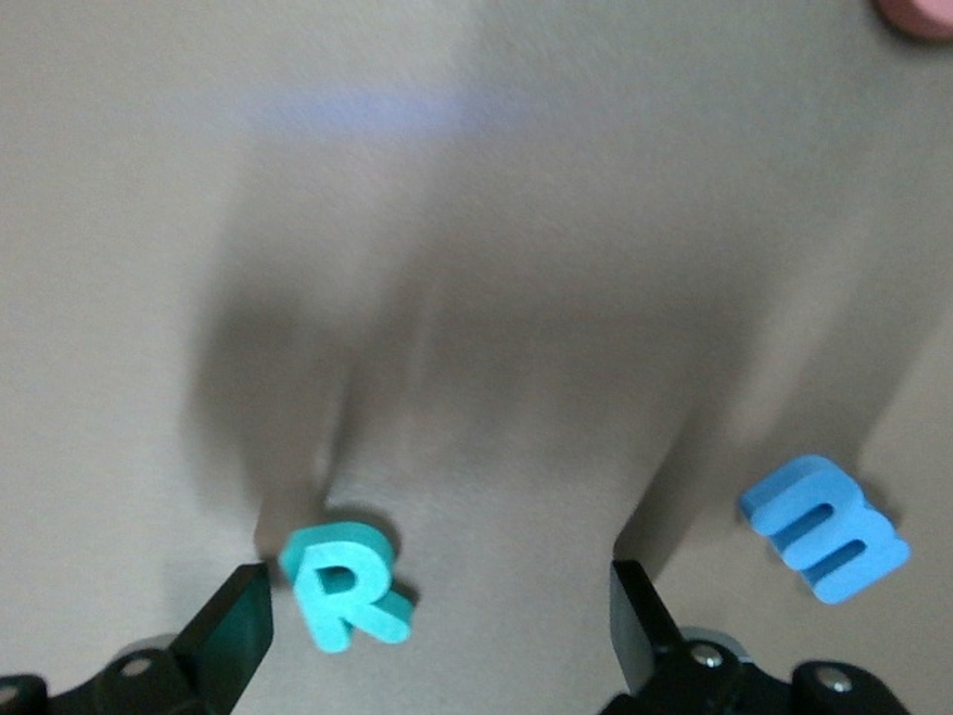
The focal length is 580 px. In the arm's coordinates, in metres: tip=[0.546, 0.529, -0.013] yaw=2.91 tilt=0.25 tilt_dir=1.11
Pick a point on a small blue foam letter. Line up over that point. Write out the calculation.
Small blue foam letter: pixel (335, 565)
Where the gripper would land: (441, 569)
Error right in the image ≈ -0.024 m
Error up in the image ≈ 0.017 m
Image right, in the arm's axes = (cos(yaw), sin(yaw)) = (cos(2.91), sin(2.91)) = (-0.973, 0.230)
Image up, in the arm's axes = (-sin(yaw), cos(yaw)) = (-0.230, -0.973)
Move = error right × image right + error up × image up = -0.024 × (-0.973, 0.230) + 0.017 × (-0.230, -0.973) = (0.019, -0.022) m
Target = tip + move = (0.546, 0.529) + (0.019, -0.022) = (0.565, 0.507) m
Length of the move = √(0.019² + (-0.022)²) = 0.029 m
Lined up already (within 0.02 m)? 0.029 ≥ 0.02, so no
